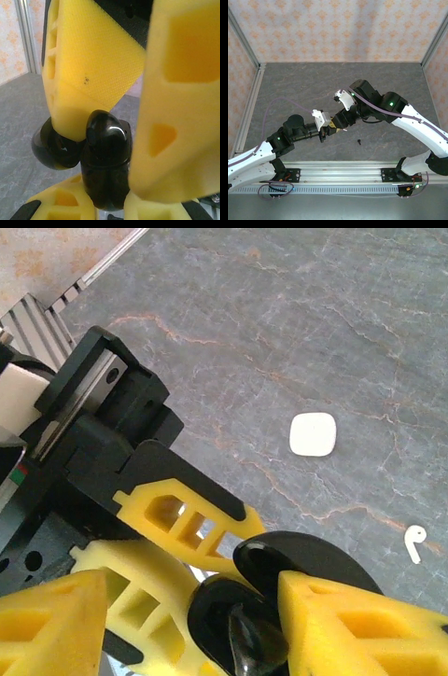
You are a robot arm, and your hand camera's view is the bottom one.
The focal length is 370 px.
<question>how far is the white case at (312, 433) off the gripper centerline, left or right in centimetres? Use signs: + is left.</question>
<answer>-12.2</answer>
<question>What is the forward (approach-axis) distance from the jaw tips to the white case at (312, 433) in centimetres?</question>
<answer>26.9</answer>
